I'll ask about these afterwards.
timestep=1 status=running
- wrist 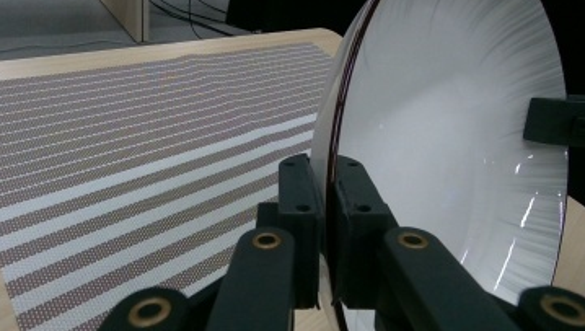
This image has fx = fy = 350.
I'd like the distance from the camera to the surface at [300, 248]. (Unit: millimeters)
79
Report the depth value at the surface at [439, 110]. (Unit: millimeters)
176
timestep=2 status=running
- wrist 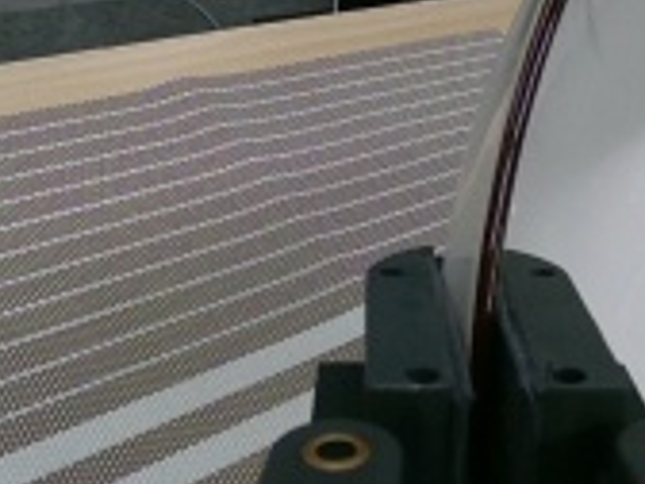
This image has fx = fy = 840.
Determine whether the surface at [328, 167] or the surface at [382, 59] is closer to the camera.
surface at [328, 167]
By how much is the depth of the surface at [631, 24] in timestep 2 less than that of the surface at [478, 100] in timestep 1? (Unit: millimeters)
44
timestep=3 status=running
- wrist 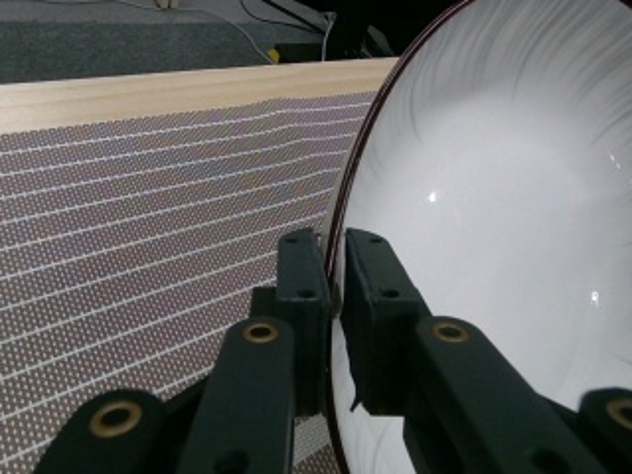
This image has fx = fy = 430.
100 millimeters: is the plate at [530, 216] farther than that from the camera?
yes
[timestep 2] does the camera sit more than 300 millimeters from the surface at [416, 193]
yes
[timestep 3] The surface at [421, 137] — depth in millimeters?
149
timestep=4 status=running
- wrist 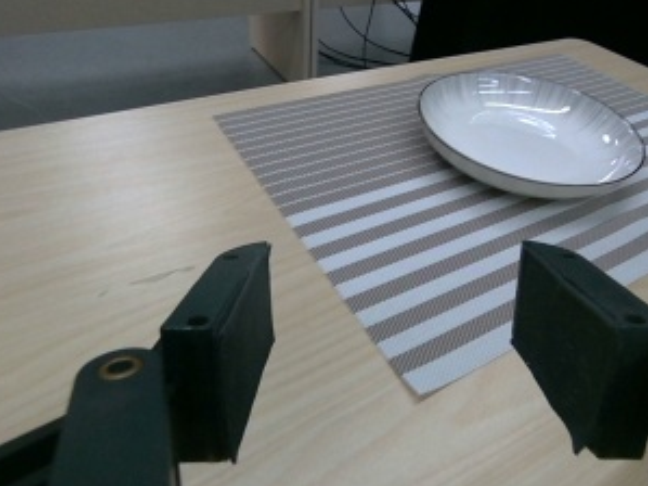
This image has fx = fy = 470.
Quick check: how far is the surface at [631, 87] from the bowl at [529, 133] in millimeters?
208
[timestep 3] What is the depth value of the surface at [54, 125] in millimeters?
206
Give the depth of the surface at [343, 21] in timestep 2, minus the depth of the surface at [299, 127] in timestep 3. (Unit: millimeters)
210
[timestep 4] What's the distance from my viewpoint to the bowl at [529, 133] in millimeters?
415
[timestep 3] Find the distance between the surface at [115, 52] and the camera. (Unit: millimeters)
1215
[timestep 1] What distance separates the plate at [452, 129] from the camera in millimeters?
182
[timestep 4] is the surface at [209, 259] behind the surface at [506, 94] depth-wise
no
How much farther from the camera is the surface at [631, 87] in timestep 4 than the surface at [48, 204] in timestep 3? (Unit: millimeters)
331
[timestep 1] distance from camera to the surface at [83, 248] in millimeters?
232
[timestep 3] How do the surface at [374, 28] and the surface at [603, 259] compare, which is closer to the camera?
surface at [603, 259]
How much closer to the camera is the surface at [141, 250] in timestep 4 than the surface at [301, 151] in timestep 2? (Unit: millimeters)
92
